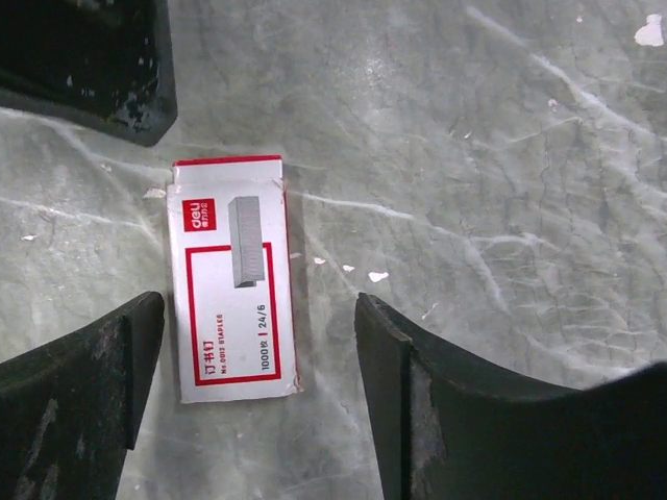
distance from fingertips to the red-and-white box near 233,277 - 1.4cm
